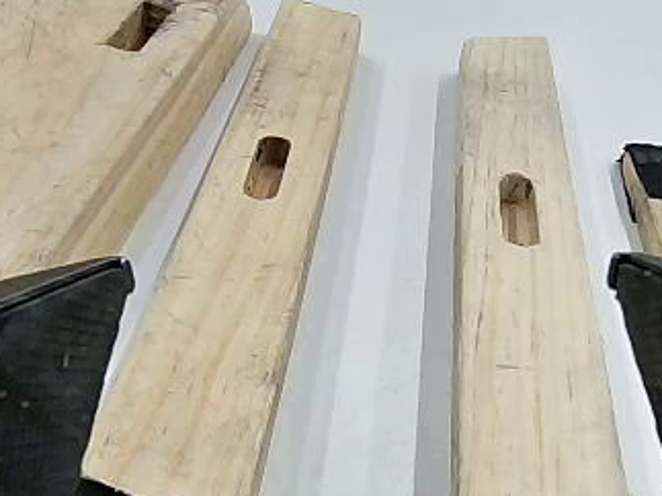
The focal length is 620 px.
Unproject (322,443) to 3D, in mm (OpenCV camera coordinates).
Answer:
(-2, 50, 161)

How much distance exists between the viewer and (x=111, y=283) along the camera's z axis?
0.093 metres

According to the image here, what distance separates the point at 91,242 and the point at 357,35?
13.8cm

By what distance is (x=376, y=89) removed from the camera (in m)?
0.267

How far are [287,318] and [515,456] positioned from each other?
0.209 ft

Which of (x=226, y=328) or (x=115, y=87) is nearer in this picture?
(x=226, y=328)

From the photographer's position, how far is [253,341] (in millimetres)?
154

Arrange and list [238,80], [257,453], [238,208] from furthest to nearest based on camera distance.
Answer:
1. [238,80]
2. [238,208]
3. [257,453]

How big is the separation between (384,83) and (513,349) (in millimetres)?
152

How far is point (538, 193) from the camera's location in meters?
0.197

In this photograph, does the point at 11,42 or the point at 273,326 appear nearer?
the point at 273,326

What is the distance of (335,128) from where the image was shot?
214mm

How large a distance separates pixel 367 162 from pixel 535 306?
9.3cm

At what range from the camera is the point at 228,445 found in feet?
0.447

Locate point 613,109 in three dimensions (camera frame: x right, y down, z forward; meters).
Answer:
(0.125, -0.061, 0.265)

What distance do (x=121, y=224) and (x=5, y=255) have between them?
0.039 metres

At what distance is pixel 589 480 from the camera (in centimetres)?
13.5

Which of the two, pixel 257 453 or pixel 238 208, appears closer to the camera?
pixel 257 453

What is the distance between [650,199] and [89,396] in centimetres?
18.9

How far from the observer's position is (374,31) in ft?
0.978

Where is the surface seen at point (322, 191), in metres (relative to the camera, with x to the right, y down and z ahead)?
(-0.002, -0.018, 0.198)

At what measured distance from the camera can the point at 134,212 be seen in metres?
0.203

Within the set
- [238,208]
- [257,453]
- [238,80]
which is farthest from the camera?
[238,80]
